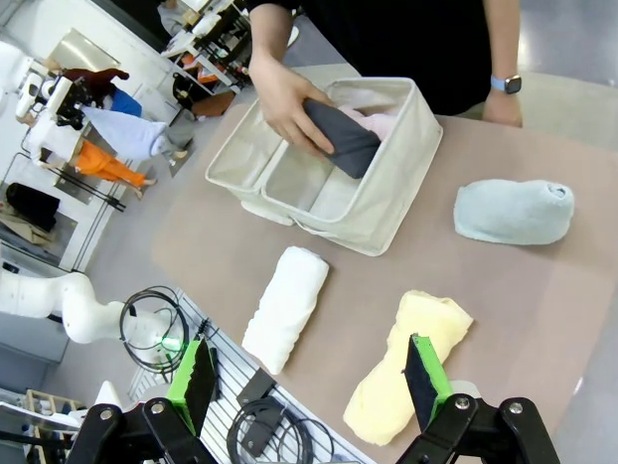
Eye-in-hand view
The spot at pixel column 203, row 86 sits 345.4 cm from the camera.
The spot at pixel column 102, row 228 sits 404.9 cm from the camera.
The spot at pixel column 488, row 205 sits 44.7 cm from the camera.
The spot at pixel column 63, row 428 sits 76.5 cm from the camera.
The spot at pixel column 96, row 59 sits 308.6 cm from the camera.
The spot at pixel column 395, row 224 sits 59.9 cm from the camera.
